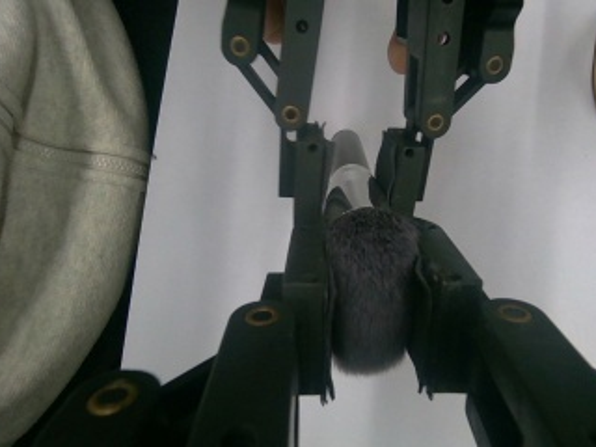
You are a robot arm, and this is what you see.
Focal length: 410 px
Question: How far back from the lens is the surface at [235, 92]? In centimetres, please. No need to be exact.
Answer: 25 centimetres or so.

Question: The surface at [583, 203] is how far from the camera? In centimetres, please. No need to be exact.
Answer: Looks like 24 centimetres.

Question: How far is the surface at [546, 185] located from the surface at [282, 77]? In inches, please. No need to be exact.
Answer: It comes to 8 inches.

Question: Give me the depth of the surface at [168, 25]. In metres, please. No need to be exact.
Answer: Estimated at 0.34 metres.

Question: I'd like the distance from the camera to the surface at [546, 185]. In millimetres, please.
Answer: Maybe 238 millimetres.

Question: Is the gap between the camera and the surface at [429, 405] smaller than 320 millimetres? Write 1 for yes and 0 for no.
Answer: 1

